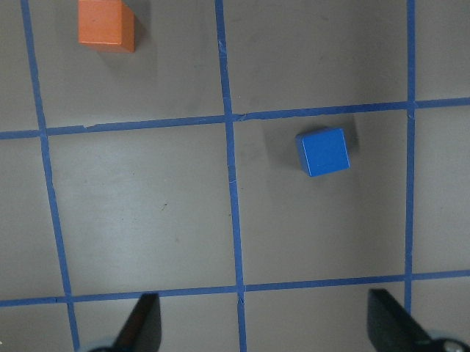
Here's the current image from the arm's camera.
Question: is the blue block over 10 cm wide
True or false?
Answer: False

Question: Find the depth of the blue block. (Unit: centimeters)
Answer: 40.1 cm

